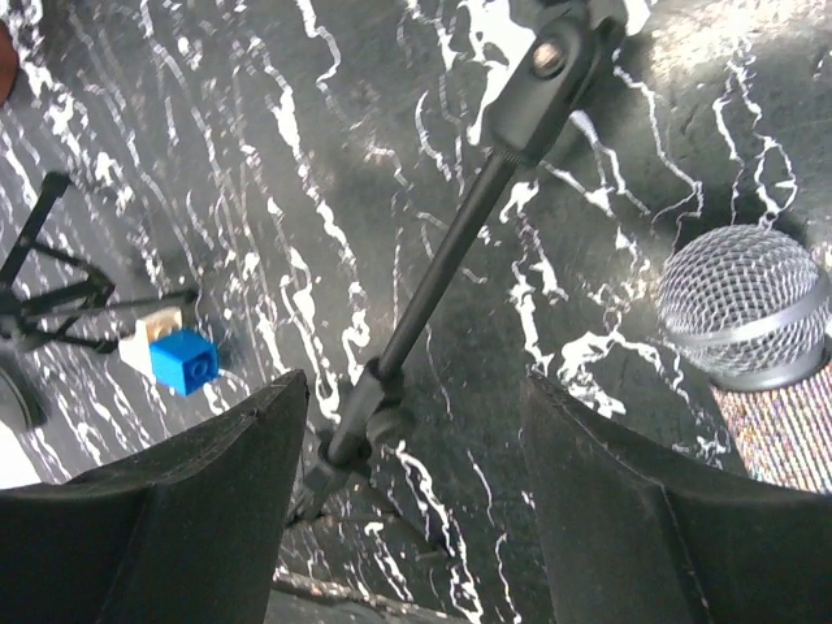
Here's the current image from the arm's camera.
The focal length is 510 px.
In the camera's view, shifting the gripper which way, left or right, would widen the sideways gap to the microphone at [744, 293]? -> left
Were the microphone dragged directly away from the gripper, would it drift right or left in this view? -> right
